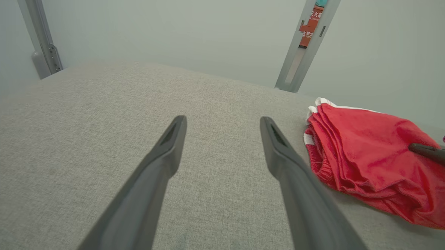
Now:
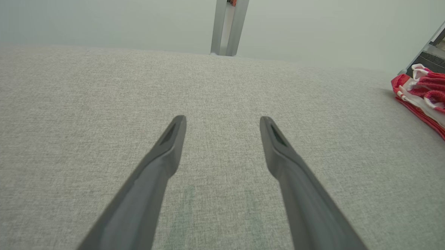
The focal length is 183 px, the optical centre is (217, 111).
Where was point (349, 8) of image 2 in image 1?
[418, 63]
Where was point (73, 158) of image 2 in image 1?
[210, 138]
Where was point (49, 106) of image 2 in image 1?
[189, 105]
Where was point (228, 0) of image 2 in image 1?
[300, 46]
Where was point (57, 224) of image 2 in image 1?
[208, 169]
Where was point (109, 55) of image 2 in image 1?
[215, 79]
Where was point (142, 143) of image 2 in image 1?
[248, 139]
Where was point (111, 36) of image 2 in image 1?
[199, 62]
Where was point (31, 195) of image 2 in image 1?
[192, 151]
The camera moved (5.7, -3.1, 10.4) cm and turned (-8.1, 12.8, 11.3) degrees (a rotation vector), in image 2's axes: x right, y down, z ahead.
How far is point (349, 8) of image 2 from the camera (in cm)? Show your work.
In image 1: (418, 63)
Lens distortion: too large to triangulate
Estimated depth ≈ 61.7 cm
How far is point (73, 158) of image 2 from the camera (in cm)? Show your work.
In image 1: (210, 138)
Lens distortion: small
Corrected for the turn = (210, 138) rotated by (8.1, -12.8, -11.3) degrees = (172, 117)
Disparity in x = 172 - 73 = 99 px
Pixels from centre = 172 - 217 = -45 px
Depth = (focal length · move right - pixels from centre · move ahead) / disparity = (183 · 5.7 - (-45) · 10.4) / 99 = (1043.1 - (-468)) / 99 = 1511.1 / 99 = 15.3 cm
